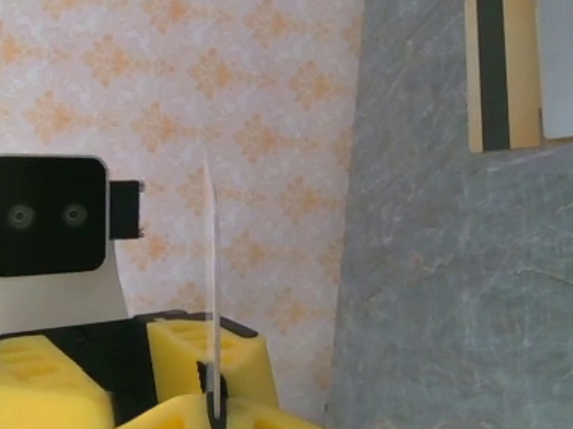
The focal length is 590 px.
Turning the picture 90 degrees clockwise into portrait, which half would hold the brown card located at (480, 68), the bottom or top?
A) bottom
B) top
A
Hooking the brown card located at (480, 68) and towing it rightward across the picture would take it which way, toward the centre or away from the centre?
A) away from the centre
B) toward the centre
A
